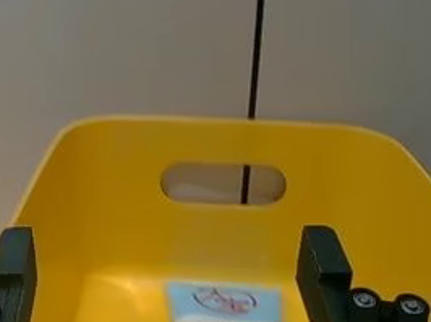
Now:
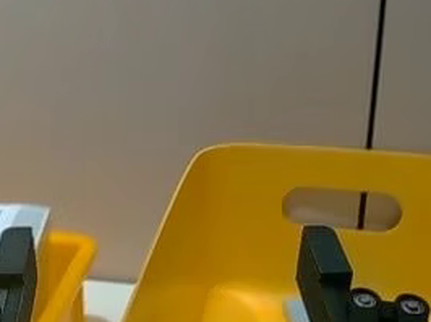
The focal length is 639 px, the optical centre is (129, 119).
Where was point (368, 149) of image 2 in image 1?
[251, 119]
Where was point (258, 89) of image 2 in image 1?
[129, 56]
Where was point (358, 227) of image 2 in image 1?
[242, 202]
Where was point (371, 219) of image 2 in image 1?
[255, 193]
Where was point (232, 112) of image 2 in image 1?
[101, 82]
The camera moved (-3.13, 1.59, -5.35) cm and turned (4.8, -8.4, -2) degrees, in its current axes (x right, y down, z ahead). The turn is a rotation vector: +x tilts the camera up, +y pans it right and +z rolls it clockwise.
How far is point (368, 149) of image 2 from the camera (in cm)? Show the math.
In image 1: (251, 119)
Lens distortion: small
With the camera's turn undone = (251, 119) rotated by (-4.8, 8.4, 2) degrees = (351, 180)
Shift in y = 180 − 149 = 31 px
Pixels from centre = 180 − 119 = 61 px
Depth = (focal length × move down − pixels from centre × move ahead) / shift = (639 × 1.59 − 61 × (-5.35)) / 31 = (1016.01 − (-326.35)) / 31 = 1342.36 / 31 = 43.3 cm
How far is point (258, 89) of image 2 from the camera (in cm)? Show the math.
In image 1: (129, 56)
Lens distortion: small
With the camera's turn undone = (129, 56) rotated by (-4.8, 8.4, 2) degrees = (224, 111)
Shift in x = 224 − 258 = -34 px
Pixels from centre = 224 − 129 = 95 px
Depth = (focal length × move right − pixels from centre × move ahead) / shift = (639 × (-3.13) − 95 × (-5.35)) / (-34) = (-2000.07 − (-508.25)) / (-34) = -1491.82 / (-34) = 43.9 cm
